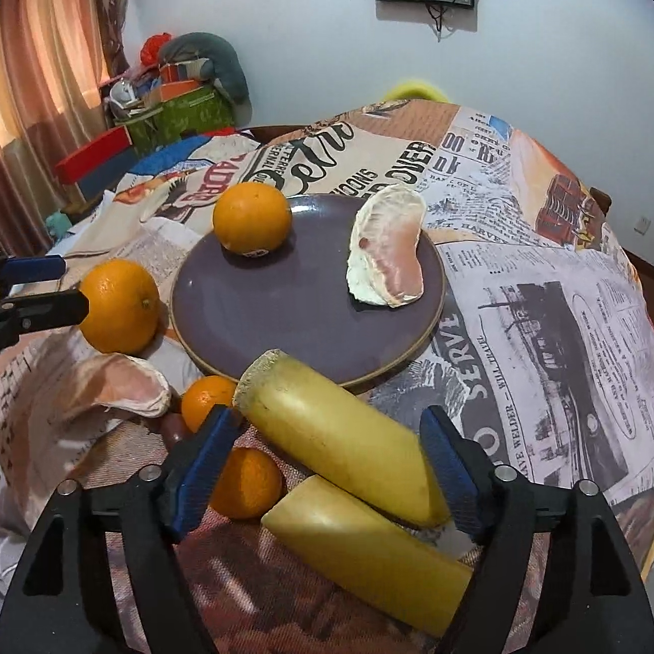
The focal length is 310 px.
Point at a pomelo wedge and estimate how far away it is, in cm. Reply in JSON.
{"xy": [388, 262], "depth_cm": 20.4}
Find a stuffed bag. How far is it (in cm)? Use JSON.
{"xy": [174, 111], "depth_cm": 105.1}
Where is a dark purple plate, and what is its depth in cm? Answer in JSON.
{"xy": [295, 332], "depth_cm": 19.5}
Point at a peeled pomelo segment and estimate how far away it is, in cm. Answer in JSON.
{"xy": [121, 385], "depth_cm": 14.5}
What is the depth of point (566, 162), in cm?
90.9
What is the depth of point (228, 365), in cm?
17.3
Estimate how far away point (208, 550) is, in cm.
11.1
